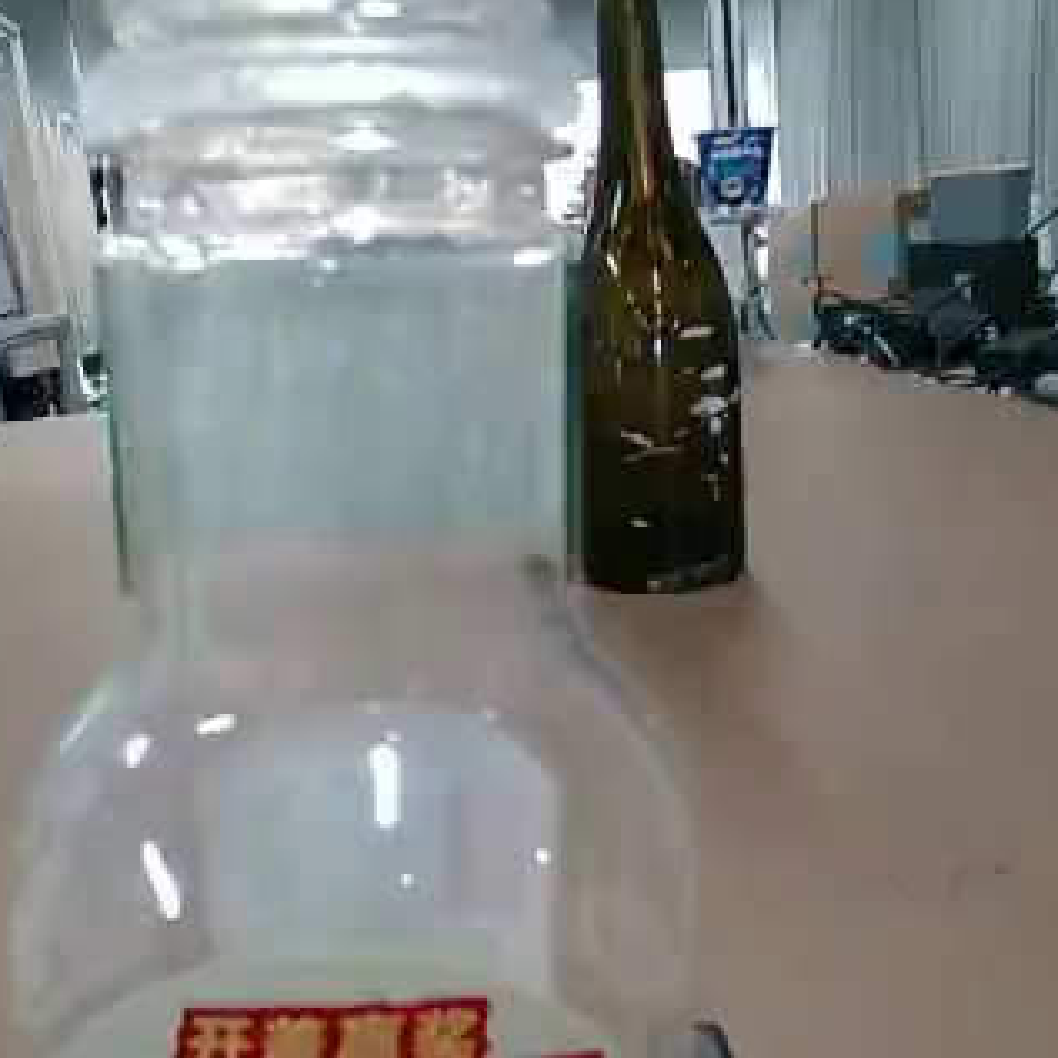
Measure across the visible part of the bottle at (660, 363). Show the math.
Physical size ≈ 24.4 cm
Edges: (660, 71), (660, 592)
Size in pixels = 592 - 71 = 521 px
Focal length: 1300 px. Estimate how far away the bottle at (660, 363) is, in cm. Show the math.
Depth = focal length · physical size / size in pixels = 1300 · 24.4 / 521 = 60.9 cm
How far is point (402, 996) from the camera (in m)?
0.094
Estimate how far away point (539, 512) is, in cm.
11.1
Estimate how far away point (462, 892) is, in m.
0.098
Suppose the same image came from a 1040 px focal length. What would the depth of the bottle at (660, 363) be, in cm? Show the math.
Depth = focal length · physical size / size in pixels = 1040 · 24.4 / 521 = 48.7 cm
